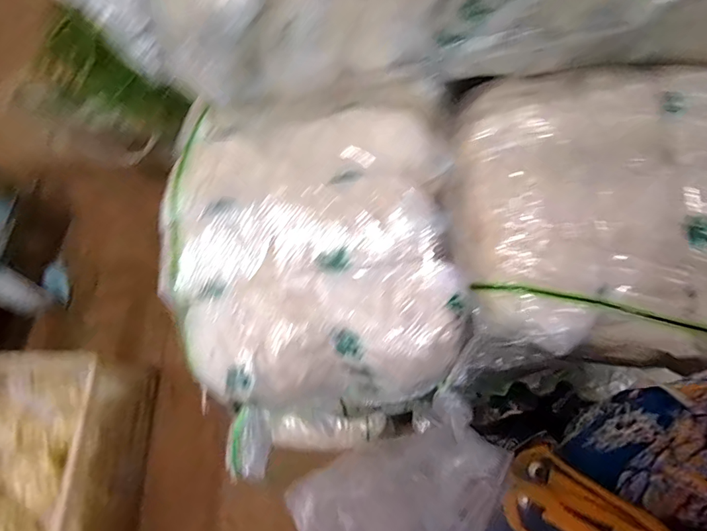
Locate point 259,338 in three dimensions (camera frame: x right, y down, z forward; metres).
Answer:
(-0.078, 0.061, 0.373)

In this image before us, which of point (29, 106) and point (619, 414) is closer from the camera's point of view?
point (619, 414)

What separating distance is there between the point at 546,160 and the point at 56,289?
4.824 feet

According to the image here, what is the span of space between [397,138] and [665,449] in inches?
11.19

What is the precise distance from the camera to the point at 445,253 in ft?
1.177

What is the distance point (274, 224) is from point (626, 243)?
29.2 centimetres

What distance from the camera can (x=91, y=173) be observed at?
1.496 meters

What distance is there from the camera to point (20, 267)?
1309 mm

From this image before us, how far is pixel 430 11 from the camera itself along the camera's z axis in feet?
1.126

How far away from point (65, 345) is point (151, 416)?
0.357 meters

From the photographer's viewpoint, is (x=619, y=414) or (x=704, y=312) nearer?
(x=619, y=414)

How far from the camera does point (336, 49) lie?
1.182 feet

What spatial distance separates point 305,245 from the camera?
375mm

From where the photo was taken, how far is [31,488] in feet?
3.097

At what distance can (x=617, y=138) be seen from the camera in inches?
14.92

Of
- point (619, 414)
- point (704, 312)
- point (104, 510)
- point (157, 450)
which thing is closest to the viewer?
point (619, 414)

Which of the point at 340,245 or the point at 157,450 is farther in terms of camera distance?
the point at 157,450

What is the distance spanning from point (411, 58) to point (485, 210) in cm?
14.7

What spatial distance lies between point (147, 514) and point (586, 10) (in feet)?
4.595

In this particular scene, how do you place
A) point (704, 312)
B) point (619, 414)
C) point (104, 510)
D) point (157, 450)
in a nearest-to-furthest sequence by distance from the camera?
point (619, 414), point (704, 312), point (104, 510), point (157, 450)

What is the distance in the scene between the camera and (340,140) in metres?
0.385

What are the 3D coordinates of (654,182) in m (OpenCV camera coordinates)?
(0.252, -0.069, 0.373)

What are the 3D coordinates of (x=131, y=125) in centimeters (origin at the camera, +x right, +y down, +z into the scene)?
(-62.5, -39.3, 125.1)
